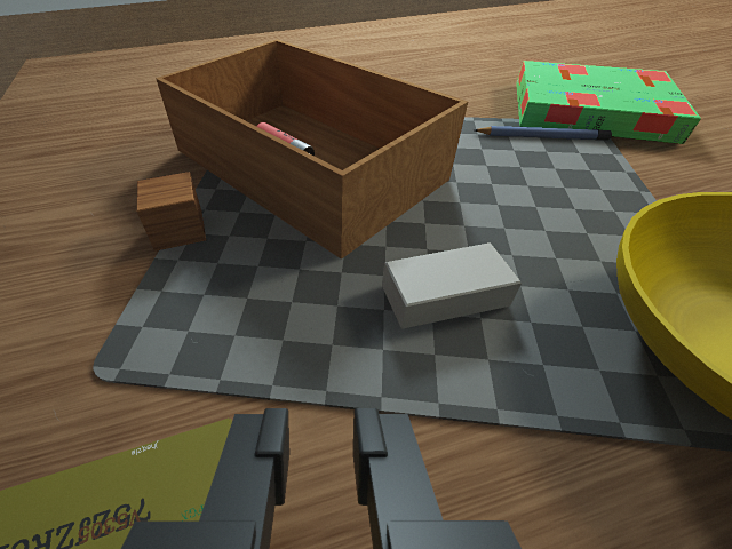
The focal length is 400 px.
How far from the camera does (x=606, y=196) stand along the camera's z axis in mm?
345

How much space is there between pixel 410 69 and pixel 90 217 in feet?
1.393

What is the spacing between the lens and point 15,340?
0.218m

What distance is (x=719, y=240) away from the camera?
27.8cm

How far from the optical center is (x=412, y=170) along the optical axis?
29.2 cm

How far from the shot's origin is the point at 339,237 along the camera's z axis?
0.265 metres

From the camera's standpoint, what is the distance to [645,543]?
0.178 m

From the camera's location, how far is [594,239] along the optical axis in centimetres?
30.6

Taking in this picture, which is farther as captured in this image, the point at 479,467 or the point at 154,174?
the point at 154,174

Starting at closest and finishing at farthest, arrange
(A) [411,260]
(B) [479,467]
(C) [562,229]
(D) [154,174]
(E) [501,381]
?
(B) [479,467] → (E) [501,381] → (A) [411,260] → (C) [562,229] → (D) [154,174]

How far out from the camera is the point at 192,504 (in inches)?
6.15

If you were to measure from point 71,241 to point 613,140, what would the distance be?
1.605 feet

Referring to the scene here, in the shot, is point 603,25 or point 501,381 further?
point 603,25

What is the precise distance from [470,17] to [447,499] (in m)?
0.753

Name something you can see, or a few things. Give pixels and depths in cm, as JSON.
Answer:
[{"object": "bin", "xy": [326, 121], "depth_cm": 40.5}, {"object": "pen", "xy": [546, 133], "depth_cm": 40.2}, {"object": "box", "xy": [604, 101], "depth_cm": 40.9}, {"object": "block", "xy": [448, 285], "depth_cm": 23.5}, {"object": "bowl", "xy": [726, 303], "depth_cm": 26.5}]

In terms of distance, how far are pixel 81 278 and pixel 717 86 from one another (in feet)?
2.259

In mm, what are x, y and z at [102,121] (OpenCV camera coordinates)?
(-290, -168, 408)

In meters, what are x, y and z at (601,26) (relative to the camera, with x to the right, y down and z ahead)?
(0.361, -0.387, 0.669)
